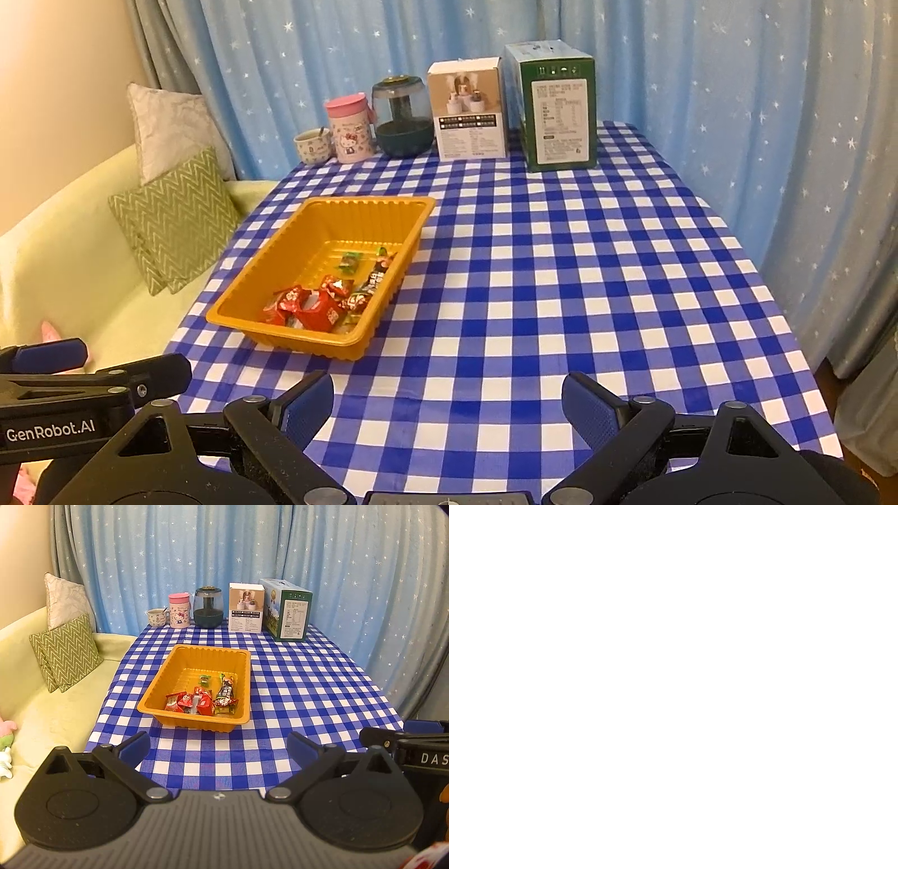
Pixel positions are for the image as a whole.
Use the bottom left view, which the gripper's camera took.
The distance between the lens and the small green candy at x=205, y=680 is 554 millimeters.
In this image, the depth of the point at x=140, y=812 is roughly 50 millimeters.
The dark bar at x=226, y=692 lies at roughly 499 millimeters from the camera.
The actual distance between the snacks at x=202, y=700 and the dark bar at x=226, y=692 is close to 70 millimeters.
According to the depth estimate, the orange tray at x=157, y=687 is 454 millimeters from the camera.
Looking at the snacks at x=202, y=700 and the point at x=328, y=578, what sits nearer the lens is the snacks at x=202, y=700.
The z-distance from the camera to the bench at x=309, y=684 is 565 millimeters.
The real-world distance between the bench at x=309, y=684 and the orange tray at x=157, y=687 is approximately 412 millimeters.
